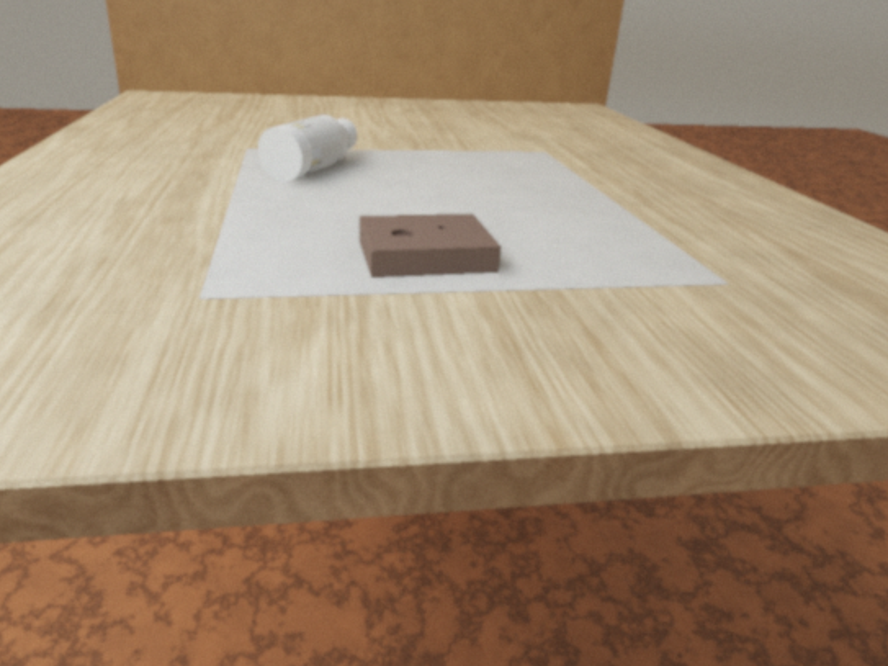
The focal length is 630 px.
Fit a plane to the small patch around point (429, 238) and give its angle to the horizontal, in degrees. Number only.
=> 0
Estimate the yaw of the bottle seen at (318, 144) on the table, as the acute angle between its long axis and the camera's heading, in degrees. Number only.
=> 22
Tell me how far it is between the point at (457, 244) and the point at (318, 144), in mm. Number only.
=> 220
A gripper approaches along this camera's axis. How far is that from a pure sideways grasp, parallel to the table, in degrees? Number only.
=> 30
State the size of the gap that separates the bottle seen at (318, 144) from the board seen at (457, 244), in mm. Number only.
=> 134
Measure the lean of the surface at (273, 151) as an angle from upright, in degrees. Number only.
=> 0
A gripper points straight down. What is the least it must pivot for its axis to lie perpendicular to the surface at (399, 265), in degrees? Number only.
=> 90
